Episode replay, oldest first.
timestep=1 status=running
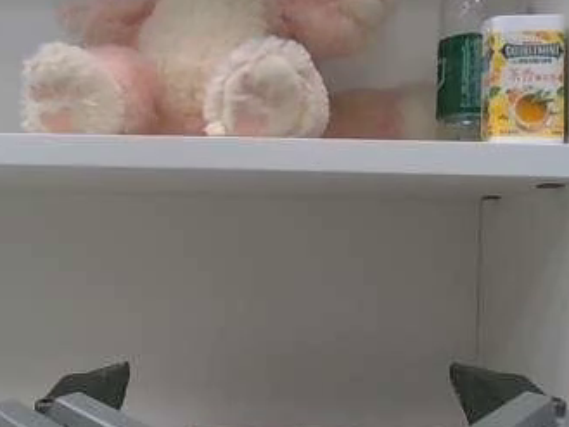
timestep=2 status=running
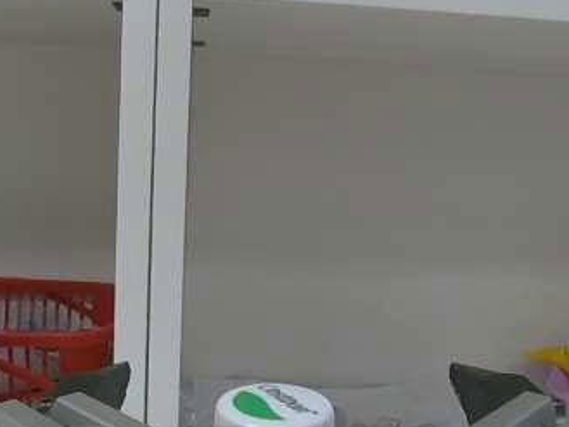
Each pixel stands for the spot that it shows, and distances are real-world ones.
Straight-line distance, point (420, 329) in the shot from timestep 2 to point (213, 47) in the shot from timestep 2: 330 millimetres.
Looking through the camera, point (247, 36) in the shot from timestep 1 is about 476 millimetres away.
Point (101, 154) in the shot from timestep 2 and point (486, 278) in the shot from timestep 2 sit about 384 millimetres from each other.
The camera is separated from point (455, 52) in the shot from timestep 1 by 464 millimetres.
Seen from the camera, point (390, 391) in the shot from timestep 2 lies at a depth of 645 millimetres.
